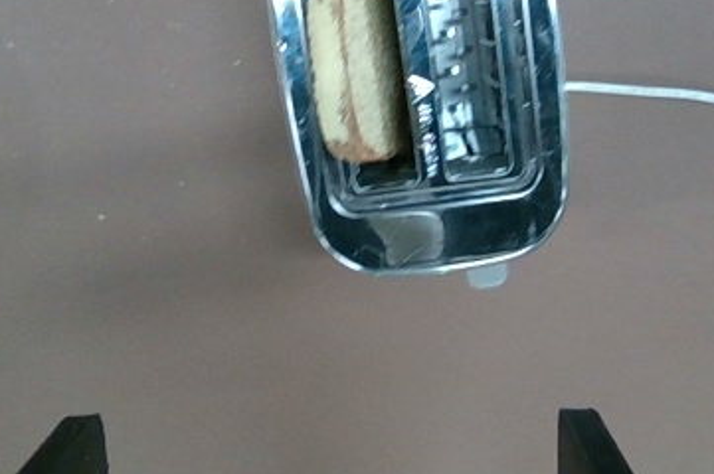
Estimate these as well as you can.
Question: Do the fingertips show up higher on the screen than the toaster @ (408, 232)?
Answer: No.

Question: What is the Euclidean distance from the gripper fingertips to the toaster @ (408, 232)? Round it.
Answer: 27 centimetres.

